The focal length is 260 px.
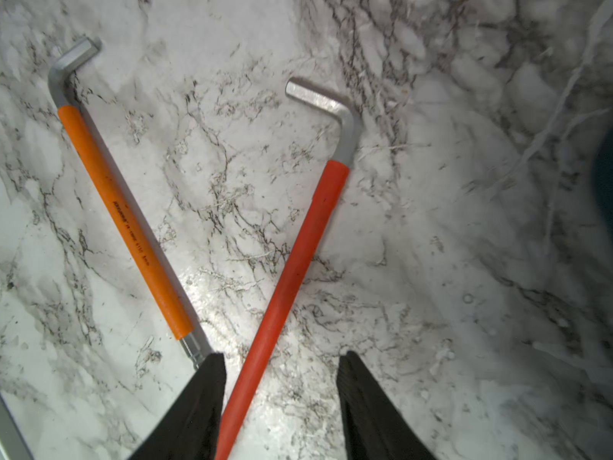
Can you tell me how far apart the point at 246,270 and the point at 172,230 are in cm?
5.4

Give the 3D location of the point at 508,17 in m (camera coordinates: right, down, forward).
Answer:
(0.115, -0.114, 0.157)

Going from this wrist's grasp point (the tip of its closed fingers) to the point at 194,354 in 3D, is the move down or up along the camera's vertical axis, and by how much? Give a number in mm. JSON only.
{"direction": "down", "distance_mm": 20}

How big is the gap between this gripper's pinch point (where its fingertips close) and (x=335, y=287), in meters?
0.067

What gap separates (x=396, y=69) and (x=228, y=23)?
0.355 feet

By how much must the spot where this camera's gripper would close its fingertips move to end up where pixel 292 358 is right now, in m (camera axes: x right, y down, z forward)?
(-0.001, 0.022, 0.059)

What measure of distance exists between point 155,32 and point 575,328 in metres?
0.297

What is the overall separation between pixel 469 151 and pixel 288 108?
108mm

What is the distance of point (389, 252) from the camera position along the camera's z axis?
0.155 meters

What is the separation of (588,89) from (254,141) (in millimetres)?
188

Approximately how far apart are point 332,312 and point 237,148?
0.360 feet

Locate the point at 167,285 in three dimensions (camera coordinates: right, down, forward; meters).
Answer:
(-0.085, 0.032, 0.151)

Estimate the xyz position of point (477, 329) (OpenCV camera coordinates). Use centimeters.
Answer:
(9.4, 5.1, 15.3)

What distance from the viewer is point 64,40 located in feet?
0.532

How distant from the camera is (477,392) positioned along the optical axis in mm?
152

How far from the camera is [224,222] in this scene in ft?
0.515

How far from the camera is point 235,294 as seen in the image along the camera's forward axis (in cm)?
15.6

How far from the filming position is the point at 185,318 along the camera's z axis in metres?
0.151

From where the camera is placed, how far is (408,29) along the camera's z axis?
0.516ft

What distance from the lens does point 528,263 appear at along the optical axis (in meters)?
0.153

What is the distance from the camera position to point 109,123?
0.160 m

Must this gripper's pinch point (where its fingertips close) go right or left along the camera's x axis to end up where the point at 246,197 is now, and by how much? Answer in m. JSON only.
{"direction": "left", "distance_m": 0.030}
